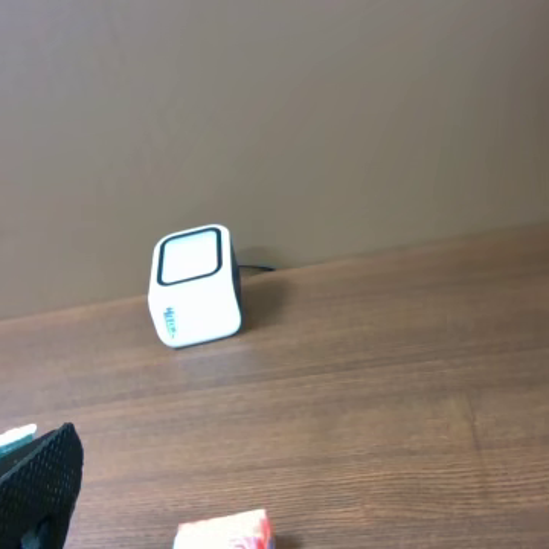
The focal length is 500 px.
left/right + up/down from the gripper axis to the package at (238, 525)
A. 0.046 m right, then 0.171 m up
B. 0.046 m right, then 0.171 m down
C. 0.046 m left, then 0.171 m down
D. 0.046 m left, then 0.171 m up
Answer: C
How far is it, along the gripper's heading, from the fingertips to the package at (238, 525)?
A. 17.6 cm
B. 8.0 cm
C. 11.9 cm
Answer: C
